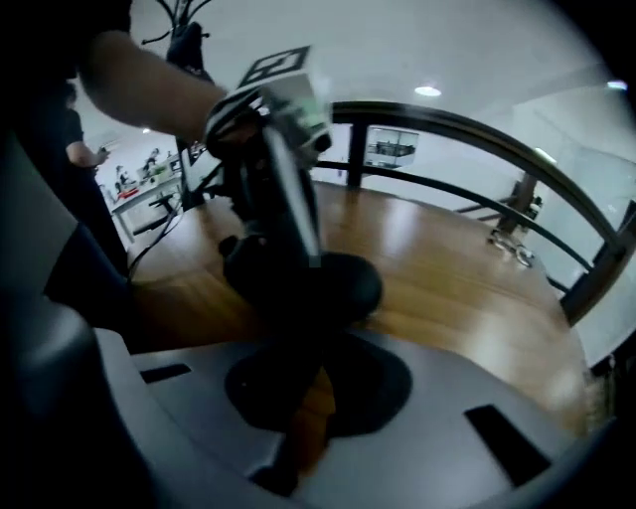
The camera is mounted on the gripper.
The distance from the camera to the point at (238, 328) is 12 cm.
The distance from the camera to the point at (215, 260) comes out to 19 cm.
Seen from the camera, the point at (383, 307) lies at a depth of 13 cm.
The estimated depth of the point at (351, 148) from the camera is 48 cm.
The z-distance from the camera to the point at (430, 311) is 12 cm.
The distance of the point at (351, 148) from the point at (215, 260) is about 54 cm.
